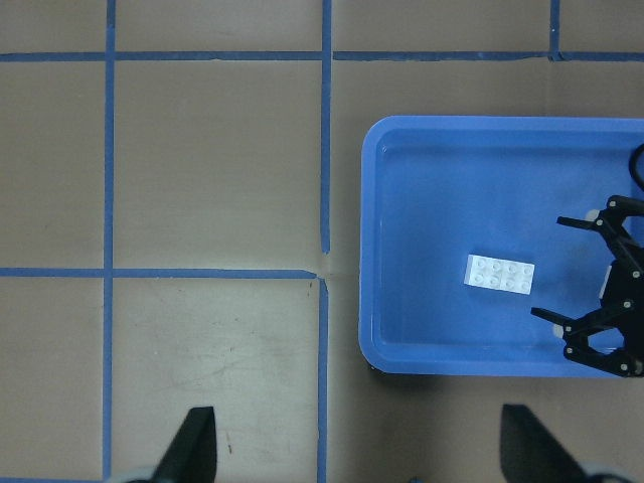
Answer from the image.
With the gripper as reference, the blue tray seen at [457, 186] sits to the right.
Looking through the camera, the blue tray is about 0.507 m away.
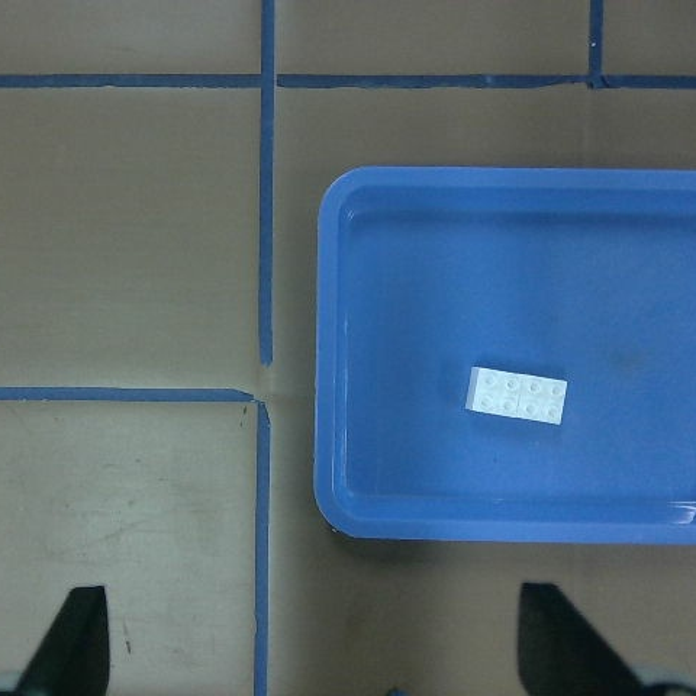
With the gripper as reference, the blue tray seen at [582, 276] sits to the right.
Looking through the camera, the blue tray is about 0.505 m away.
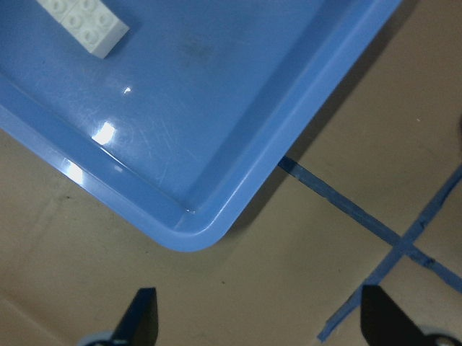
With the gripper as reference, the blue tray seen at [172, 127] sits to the left.
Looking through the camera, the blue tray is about 0.274 m away.
